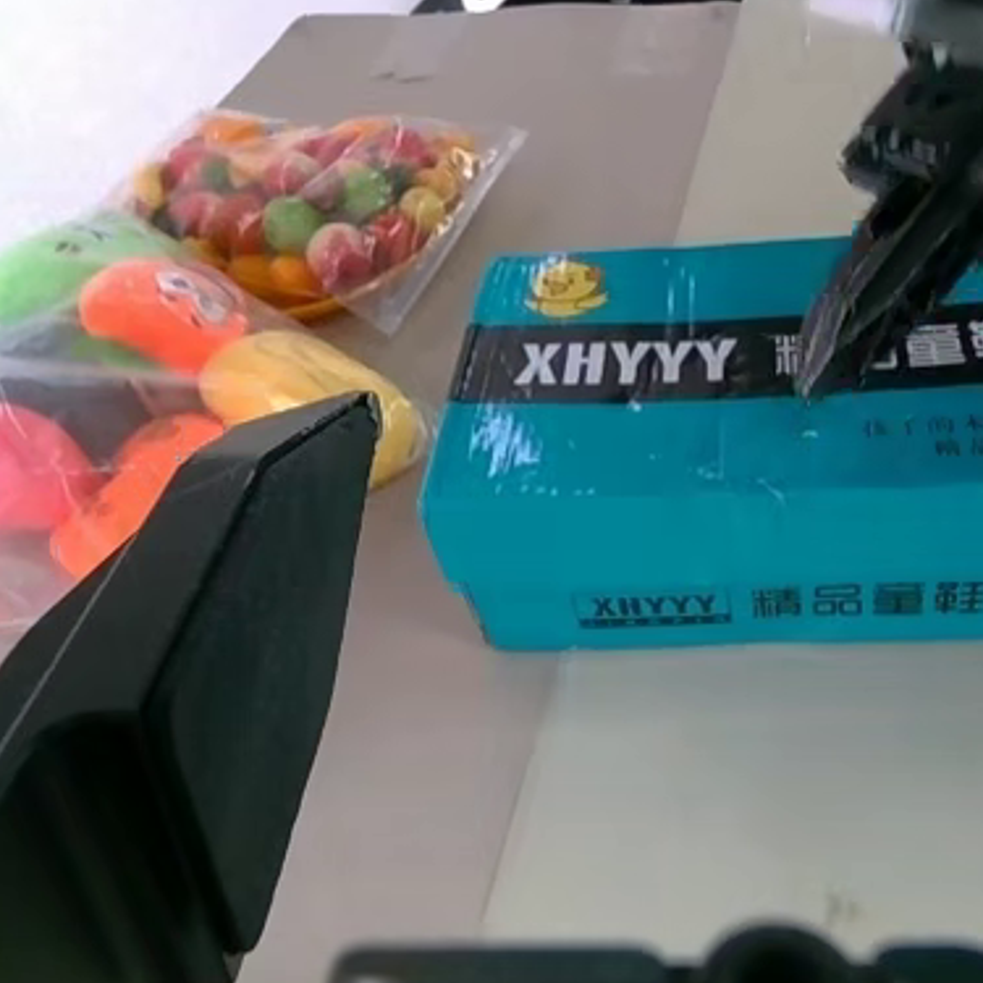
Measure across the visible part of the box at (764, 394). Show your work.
Real size ~ 13.7 cm
Endpoints: (761, 246), (771, 642)
Apparent size = sqrt((771 - 761)**2 + (642 - 246)**2) = 396 px
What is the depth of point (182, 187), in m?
0.538
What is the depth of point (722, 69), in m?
0.660
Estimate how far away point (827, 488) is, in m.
0.288
